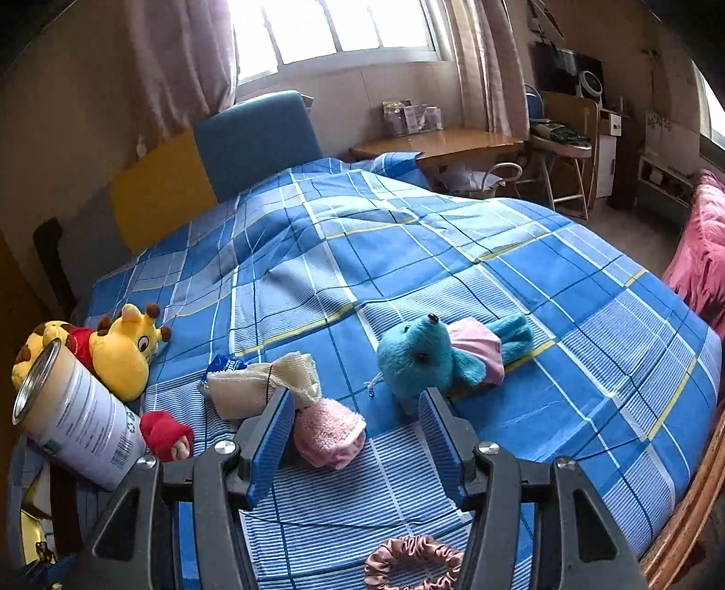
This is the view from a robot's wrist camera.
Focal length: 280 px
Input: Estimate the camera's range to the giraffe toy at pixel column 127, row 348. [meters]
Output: 0.269m
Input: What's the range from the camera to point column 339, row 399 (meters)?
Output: 0.252m
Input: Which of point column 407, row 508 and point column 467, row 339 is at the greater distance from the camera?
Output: point column 467, row 339
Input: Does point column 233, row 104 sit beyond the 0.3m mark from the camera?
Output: yes
